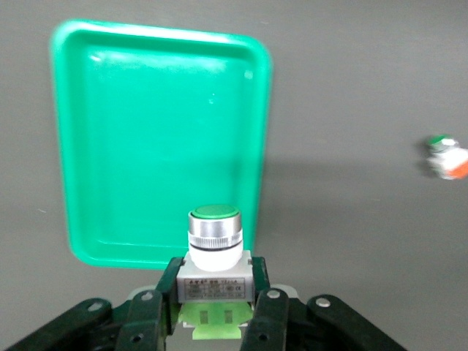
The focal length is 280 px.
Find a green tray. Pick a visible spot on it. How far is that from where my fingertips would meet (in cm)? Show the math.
Where the fingertips would meet: at (218, 285), depth ≈ 16.4 cm
Green tray: at (163, 106), depth ≈ 38.2 cm
Forward = object depth - fingertip depth = 38.2 - 16.4 = 21.8 cm
Right of the fingertips ≈ -8.8 cm
Down from the fingertips ≈ -16.0 cm
Distance = √(forward² + right² + down²) = √(21.8² + (-8.8)² + (-16.0)²) = 28.4 cm
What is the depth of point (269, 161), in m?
0.412
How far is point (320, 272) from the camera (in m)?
0.472
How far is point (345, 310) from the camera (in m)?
0.105
